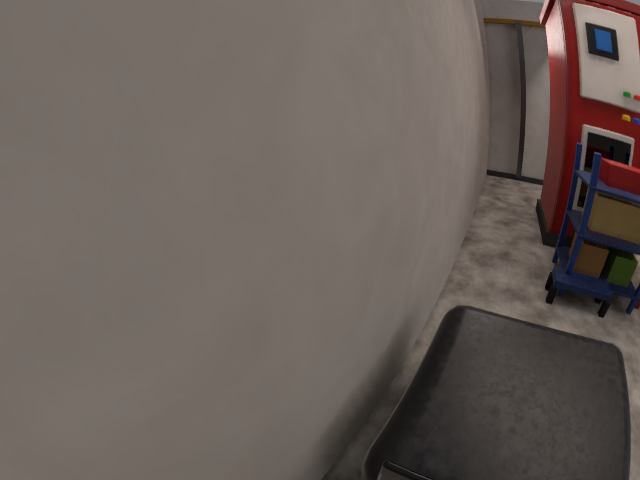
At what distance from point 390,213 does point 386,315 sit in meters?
0.44

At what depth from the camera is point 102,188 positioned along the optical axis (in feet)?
0.73

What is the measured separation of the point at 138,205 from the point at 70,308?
145 mm

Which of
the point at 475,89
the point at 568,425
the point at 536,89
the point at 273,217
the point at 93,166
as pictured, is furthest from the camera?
the point at 536,89

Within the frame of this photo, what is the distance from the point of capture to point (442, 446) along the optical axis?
24.56 inches

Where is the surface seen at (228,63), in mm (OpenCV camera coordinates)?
(-124, -240, 304)

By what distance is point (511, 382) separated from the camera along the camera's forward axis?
0.76 m

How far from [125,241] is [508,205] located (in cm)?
490.5

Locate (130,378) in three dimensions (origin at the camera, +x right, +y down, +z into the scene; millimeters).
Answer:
(-256, 187, 275)

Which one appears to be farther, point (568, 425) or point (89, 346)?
point (568, 425)

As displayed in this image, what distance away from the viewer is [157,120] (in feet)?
0.83

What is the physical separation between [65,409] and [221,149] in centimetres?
41.5

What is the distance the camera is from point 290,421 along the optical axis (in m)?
0.63

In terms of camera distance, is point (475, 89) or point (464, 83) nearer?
point (464, 83)

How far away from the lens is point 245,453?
0.50 m

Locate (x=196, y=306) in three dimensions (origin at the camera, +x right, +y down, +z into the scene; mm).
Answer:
(-175, 94, 354)

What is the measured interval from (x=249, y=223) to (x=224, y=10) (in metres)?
0.32

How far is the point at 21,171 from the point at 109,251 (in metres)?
0.14

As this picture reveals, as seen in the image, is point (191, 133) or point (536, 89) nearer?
point (191, 133)

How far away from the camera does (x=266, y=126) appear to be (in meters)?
0.39

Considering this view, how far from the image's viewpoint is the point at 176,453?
1.121 ft

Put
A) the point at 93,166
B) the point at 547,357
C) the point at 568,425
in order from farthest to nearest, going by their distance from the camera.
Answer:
the point at 547,357 → the point at 568,425 → the point at 93,166

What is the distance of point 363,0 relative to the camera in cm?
49.8
